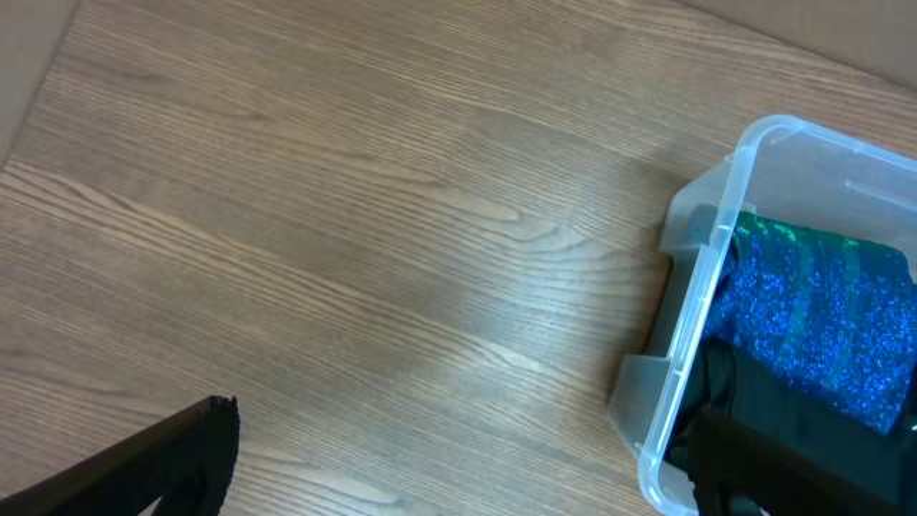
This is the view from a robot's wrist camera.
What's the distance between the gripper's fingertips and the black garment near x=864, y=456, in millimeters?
419 mm

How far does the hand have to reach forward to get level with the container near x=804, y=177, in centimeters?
27.8 cm

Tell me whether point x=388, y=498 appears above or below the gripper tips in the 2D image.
below

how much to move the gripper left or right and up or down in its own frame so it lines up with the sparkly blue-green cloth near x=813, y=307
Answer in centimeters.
right 28.8 cm, down 12.9 cm

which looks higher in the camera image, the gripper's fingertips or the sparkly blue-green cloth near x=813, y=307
the sparkly blue-green cloth near x=813, y=307

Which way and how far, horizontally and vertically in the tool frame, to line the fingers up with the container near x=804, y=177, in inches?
right 10.4 in, down 1.1 in

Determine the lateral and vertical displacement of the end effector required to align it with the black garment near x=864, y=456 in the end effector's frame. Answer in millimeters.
right 309 mm, down 218 mm

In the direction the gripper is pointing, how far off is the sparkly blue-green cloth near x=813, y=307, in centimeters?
25.2 cm

